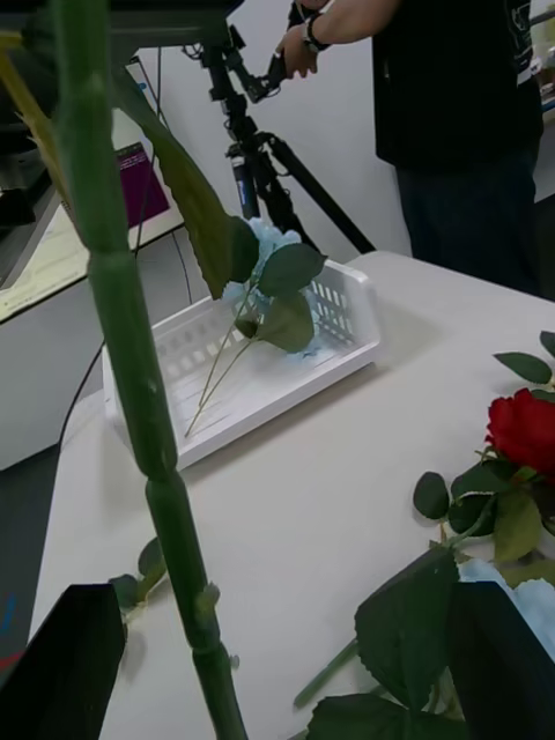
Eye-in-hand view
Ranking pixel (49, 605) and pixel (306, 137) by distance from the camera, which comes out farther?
Pixel (306, 137).
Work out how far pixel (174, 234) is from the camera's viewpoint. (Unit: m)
2.05 metres.
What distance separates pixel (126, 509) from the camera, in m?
0.57 metres.
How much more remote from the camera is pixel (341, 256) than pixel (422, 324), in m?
1.83 metres.
